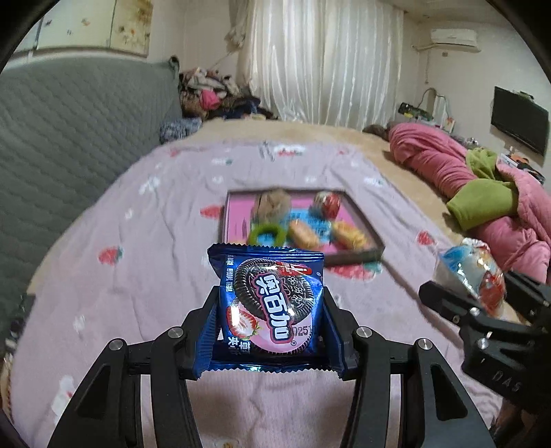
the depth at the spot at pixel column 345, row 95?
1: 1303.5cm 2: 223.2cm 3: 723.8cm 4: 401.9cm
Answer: 2
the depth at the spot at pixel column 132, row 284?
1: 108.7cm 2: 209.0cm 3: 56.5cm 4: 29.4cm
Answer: 4
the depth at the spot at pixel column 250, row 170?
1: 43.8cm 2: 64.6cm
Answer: 2
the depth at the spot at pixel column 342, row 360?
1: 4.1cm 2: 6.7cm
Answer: 2
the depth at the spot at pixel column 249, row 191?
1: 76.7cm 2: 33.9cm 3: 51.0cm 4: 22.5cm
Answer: 3
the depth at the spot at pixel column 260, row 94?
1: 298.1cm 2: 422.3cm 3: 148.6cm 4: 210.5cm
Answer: 4
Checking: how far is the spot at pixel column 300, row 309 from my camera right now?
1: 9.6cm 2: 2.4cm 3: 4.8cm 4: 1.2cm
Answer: 1
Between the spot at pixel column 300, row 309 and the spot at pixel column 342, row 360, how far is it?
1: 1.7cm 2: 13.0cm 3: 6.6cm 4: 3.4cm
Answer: 4
